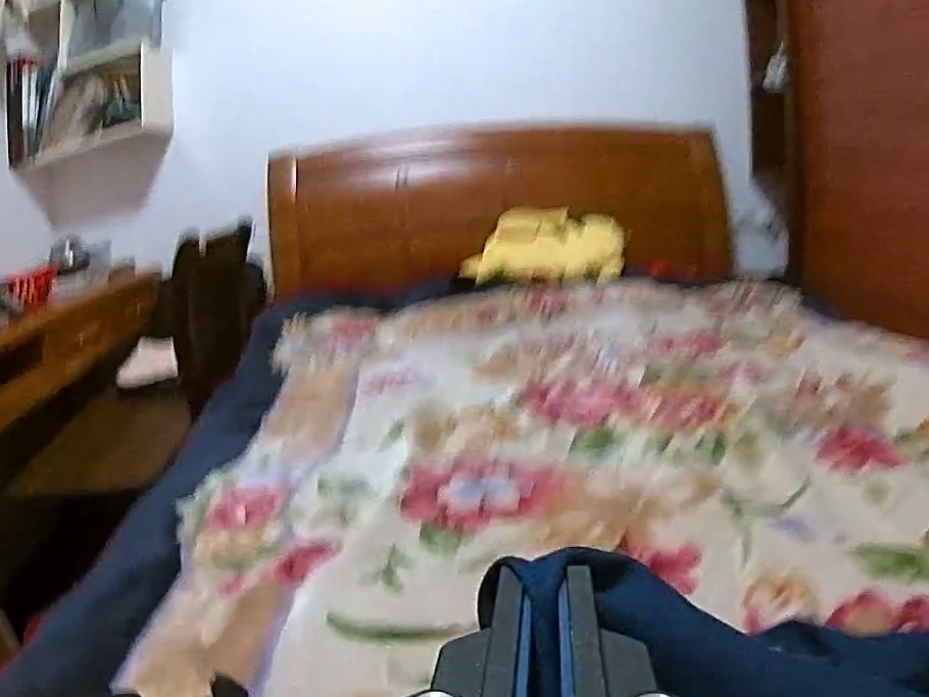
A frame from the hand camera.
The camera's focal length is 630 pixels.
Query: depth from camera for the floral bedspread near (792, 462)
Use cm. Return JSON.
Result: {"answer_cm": 72}
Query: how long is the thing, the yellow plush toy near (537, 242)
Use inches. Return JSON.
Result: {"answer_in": 14}
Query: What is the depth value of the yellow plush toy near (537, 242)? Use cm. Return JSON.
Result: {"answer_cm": 158}
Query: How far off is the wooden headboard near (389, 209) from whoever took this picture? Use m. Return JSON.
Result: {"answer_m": 1.64}
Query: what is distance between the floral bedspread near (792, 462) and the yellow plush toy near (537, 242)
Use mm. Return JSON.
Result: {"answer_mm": 1058}
